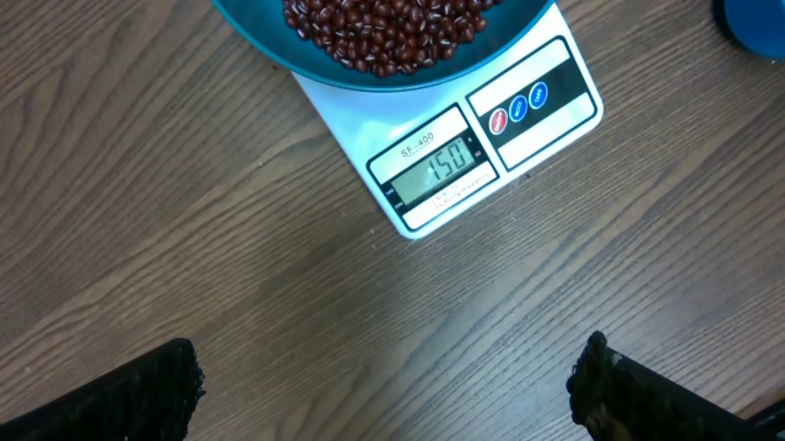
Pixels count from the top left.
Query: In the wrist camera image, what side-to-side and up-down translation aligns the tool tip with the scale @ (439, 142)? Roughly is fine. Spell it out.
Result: three centimetres right / one centimetre up
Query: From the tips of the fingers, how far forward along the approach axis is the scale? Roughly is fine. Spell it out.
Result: seventeen centimetres
